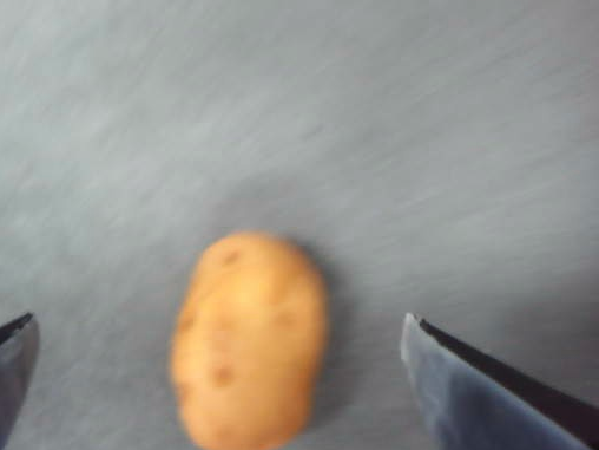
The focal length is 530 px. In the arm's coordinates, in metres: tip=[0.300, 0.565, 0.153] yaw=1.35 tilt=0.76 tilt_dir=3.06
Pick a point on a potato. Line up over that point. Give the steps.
Potato: at (251, 344)
Going straight down, the gripper lands at: (254, 364)
Error right in the picture ≈ -0.001 m
Error up in the picture ≈ 0.007 m
Picture right, in the arm's axes = (cos(yaw), sin(yaw)) = (cos(1.35), sin(1.35)) = (0.219, 0.976)
Picture up, in the arm's axes = (-sin(yaw), cos(yaw)) = (-0.976, 0.219)
Move = error right × picture right + error up × picture up = -0.001 × (0.219, 0.976) + 0.007 × (-0.976, 0.219) = (-0.007, 0.001) m
Goal = tip + move = (0.300, 0.565) + (-0.007, 0.001) = (0.293, 0.566) m
Length of the move = √((-0.007)² + 0.001²) = 0.007 m
Lined up before the move (within 0.02 m)? 0.007 < 0.02, so yes
